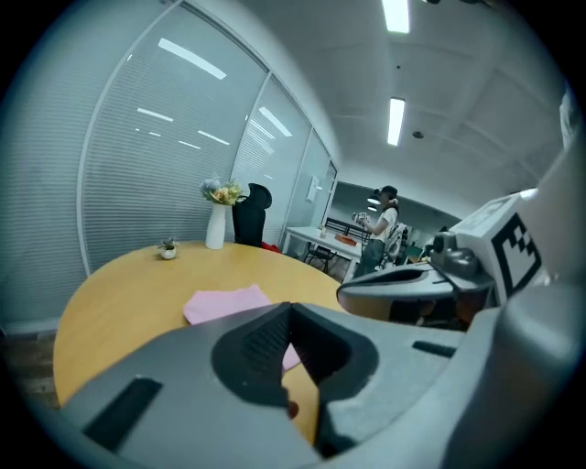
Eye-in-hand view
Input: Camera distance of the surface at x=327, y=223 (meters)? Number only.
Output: 4.27
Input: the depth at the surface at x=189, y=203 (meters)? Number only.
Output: 0.87
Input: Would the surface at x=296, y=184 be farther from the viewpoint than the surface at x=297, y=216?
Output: no
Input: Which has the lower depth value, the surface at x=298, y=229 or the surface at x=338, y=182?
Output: surface at x=298, y=229
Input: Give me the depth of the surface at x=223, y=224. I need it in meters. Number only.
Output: 0.67
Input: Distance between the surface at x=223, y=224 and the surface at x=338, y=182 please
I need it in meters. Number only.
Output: 3.92
